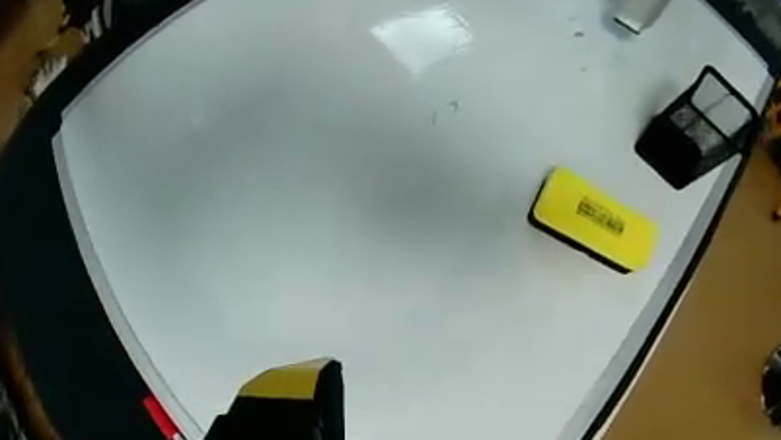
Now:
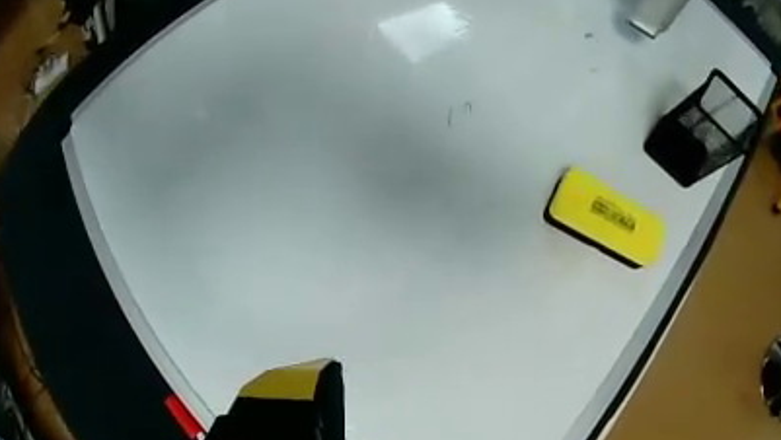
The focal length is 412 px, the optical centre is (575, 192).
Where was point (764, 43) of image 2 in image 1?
[761, 45]
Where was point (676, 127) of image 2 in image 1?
[668, 126]
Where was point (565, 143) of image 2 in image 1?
[553, 144]
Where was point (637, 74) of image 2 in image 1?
[628, 73]
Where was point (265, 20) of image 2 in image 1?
[251, 20]
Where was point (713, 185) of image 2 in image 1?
[708, 187]
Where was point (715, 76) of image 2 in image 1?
[708, 73]
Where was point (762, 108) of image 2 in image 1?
[759, 108]
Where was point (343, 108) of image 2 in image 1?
[325, 107]
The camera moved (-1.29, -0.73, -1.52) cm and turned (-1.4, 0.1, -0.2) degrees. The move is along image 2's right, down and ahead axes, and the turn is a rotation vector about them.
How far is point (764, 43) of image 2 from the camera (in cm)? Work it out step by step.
Match in image 1: (761, 45)
Lens distortion: too large to triangulate
Depth by eye ≈ 69.5 cm
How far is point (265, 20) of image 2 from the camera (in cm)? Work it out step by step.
Match in image 1: (251, 20)
Lens distortion: too large to triangulate
Depth by eye ≈ 30.6 cm
